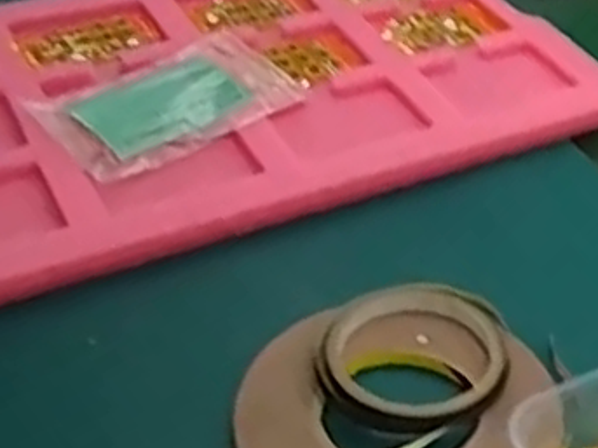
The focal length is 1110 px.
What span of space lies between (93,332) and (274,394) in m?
0.125

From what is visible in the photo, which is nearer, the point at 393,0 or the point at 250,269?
the point at 250,269

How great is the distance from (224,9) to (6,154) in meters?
0.226

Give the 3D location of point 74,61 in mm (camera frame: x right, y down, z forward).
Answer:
(-155, -114, 814)

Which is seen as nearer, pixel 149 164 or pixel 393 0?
pixel 149 164

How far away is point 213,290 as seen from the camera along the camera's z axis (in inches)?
24.59

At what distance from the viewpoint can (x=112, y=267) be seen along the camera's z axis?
63.9cm

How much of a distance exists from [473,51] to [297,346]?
31.0 centimetres

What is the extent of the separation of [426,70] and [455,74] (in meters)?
0.021

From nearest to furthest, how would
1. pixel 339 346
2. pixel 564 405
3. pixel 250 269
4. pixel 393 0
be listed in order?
pixel 564 405, pixel 339 346, pixel 250 269, pixel 393 0

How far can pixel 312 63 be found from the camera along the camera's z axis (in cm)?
80.3

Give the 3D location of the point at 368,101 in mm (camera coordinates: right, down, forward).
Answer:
(46, -80, 729)

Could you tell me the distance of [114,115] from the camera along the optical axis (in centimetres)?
75.9

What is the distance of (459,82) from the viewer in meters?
0.748

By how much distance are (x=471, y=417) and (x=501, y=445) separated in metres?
0.021

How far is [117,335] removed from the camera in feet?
2.001

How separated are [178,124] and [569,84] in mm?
259

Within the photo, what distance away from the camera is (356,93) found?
0.740m

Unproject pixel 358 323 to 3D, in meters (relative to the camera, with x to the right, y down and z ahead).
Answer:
(0.031, 0.051, 0.574)

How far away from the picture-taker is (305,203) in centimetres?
66.8

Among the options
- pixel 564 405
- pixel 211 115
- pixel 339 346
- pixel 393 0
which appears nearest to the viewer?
pixel 564 405

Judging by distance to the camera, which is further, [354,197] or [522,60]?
[522,60]

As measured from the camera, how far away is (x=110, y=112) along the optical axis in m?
0.765
